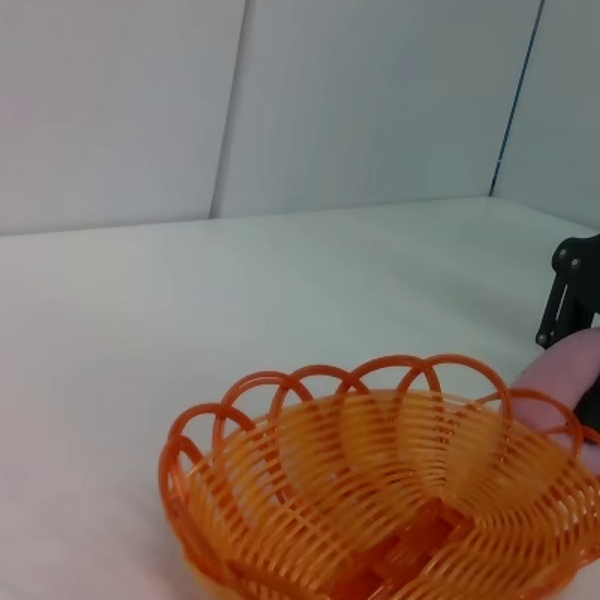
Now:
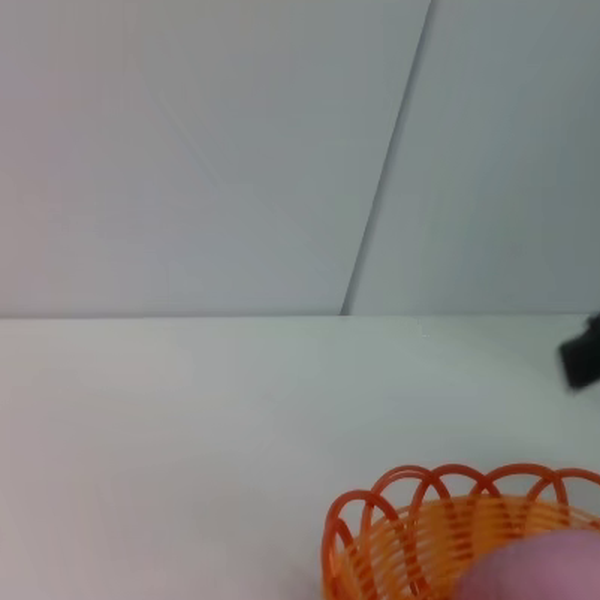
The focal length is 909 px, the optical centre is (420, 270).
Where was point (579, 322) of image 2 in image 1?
[463, 209]
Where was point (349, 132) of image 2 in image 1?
[189, 21]
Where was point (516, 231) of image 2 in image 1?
[389, 117]
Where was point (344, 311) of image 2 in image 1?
[211, 217]
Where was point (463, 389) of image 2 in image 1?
[341, 286]
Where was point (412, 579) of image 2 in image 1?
[277, 488]
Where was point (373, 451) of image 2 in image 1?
[242, 359]
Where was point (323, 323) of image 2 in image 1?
[188, 232]
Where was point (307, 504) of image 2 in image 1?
[168, 423]
